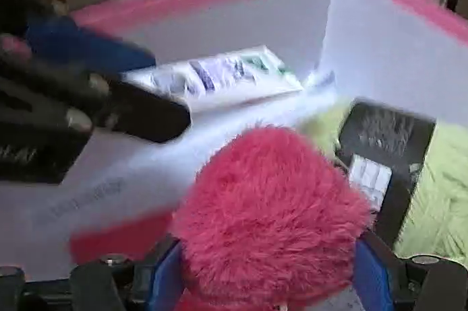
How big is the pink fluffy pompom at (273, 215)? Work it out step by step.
Actual size ≈ 5.0 cm
Opposite edges: (181, 244), (355, 191)
Size in pixels = sqrt((355 - 181)^2 + (244 - 191)^2) = 182 px
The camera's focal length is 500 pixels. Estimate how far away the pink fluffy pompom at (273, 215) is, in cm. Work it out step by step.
Distance from the camera = focal length * actual size / size in pixels = 500 * 5.0 / 182 = 13.7 cm
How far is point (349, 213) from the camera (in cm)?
13.3
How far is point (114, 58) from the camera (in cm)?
18.4
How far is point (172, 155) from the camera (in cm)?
31.2
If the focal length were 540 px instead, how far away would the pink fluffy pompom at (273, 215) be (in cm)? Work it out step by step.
Distance from the camera = focal length * actual size / size in pixels = 540 * 5.0 / 182 = 14.8 cm
